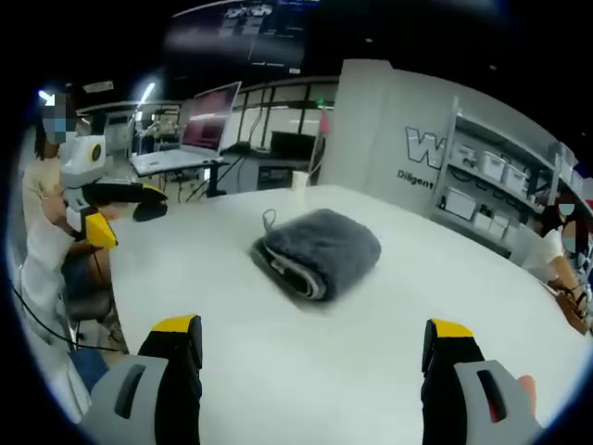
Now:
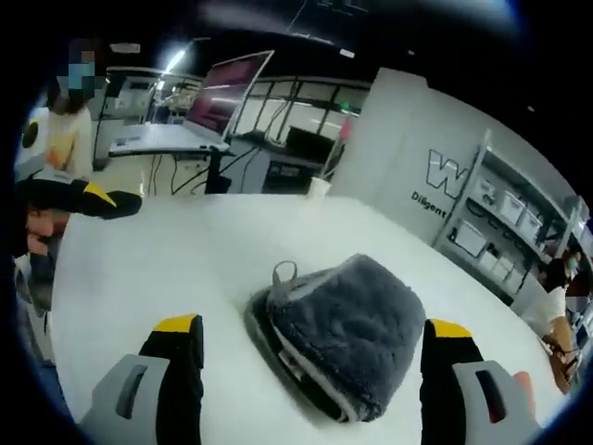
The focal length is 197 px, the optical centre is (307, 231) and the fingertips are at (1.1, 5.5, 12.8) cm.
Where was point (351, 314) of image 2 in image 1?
[315, 237]
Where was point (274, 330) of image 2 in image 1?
[267, 250]
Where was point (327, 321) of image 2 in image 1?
[298, 240]
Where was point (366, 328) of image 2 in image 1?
[325, 242]
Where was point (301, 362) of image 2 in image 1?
[283, 262]
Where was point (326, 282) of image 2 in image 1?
[296, 221]
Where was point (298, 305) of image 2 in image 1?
[277, 232]
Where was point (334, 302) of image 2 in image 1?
[302, 231]
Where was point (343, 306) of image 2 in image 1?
[309, 233]
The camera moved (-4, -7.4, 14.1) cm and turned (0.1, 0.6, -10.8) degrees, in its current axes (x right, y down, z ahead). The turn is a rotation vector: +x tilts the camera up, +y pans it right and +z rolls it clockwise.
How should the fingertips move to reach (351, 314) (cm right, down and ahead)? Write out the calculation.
Match in image 1: (315, 237)
Lens distortion: too large to triangulate
Estimated depth ≈ 18.6 cm
Right of the camera ≈ 4.5 cm
Down from the camera ≈ 8.6 cm
From the fingertips = (right, down, depth) − fingertips = (4.5, 8.6, 18.6) − (1.1, 5.5, 12.8) = (3.4, 3.1, 5.8) cm
If I closed now, would that point be between the fingertips? no
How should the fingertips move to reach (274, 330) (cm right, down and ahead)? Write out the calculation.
Match in image 1: (267, 250)
Lens distortion: too large to triangulate
Estimated depth ≈ 16.6 cm
Right of the camera ≈ -3.1 cm
Down from the camera ≈ 9.3 cm
From the fingertips = (right, down, depth) − fingertips = (-3.1, 9.3, 16.6) − (1.1, 5.5, 12.8) = (-4.2, 3.8, 3.8) cm
If I closed now, would that point be between the fingertips? no
